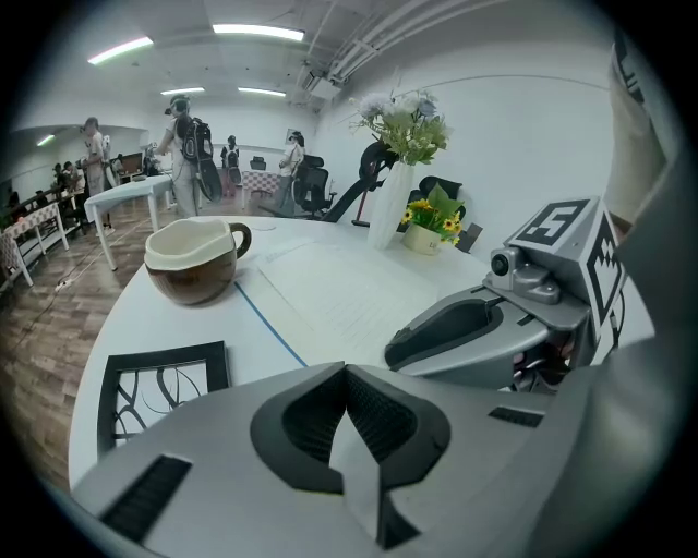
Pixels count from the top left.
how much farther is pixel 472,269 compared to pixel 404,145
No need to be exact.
252 millimetres.
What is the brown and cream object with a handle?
A mug
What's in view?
Two grippers, a mug, a black-framed picture, papers, flowers in a white vase, a small pot of yellow flowers, tables, chairs and several people.
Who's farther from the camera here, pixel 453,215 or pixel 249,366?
Pixel 453,215.
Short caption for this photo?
Grippers over a round white table
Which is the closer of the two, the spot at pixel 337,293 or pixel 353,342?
Pixel 353,342.
